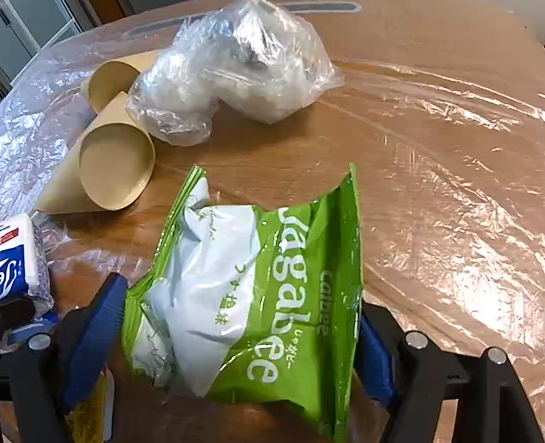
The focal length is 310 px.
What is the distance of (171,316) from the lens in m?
0.09

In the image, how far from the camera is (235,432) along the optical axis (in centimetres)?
10.9

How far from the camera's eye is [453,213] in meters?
0.14

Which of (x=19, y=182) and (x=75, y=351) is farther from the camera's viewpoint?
(x=19, y=182)

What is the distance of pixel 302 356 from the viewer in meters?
0.09

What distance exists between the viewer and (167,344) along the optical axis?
0.09 metres

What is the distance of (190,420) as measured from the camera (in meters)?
0.11

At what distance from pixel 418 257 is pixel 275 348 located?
8.1 cm

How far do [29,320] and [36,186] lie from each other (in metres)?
0.13

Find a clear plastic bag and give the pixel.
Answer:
(239,62)

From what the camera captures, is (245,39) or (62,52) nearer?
(245,39)

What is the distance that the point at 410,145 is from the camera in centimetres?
16.2

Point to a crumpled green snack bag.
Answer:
(269, 295)

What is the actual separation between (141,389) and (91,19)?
4.498ft

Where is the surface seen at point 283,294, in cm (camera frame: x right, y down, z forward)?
(0.4, 2.4, 10.1)

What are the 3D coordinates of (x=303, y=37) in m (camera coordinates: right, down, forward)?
(0.019, -0.094, 0.140)

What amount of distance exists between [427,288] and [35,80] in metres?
0.48

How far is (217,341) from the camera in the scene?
92mm

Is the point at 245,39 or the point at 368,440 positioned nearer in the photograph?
the point at 368,440
